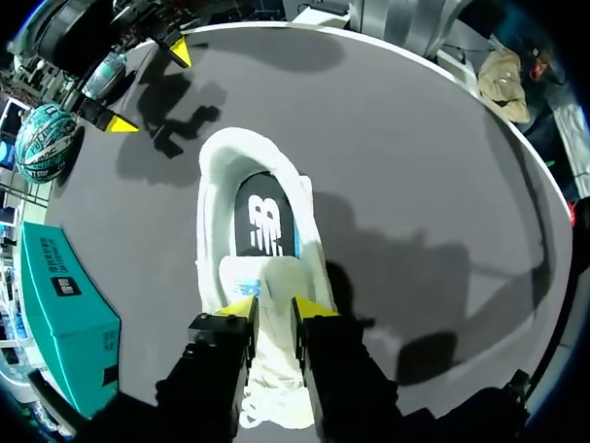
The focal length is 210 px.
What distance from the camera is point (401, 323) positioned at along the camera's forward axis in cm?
18.8

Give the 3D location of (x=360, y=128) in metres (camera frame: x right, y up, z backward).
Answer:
(0.080, 0.112, -0.223)

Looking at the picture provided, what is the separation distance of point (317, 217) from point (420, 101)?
0.236 meters

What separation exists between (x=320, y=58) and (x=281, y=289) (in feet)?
1.067

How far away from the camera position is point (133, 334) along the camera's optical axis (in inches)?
8.42

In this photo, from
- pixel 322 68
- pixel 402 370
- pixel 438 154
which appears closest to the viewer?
pixel 402 370

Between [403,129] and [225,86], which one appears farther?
[225,86]

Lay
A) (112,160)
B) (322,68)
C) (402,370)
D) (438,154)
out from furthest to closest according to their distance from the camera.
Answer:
(112,160)
(322,68)
(438,154)
(402,370)

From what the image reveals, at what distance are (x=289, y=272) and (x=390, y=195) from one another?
149 millimetres

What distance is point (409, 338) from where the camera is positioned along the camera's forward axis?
0.603 ft

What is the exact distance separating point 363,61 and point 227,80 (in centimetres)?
21.7

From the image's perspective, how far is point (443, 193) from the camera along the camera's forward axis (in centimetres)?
20.3

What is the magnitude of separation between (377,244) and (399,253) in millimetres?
27

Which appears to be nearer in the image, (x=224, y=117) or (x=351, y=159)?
(x=351, y=159)

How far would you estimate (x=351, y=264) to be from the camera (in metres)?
0.204

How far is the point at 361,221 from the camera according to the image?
0.209 metres

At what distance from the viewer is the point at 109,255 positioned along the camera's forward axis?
236mm

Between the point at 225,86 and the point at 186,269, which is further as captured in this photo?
the point at 225,86

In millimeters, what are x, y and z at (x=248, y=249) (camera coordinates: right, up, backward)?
(-41, -24, -177)

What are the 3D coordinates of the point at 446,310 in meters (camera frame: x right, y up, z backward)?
(0.187, -0.107, -0.183)

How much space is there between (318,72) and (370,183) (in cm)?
18.4

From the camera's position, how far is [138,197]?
0.242 m

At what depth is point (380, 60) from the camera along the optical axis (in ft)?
0.783
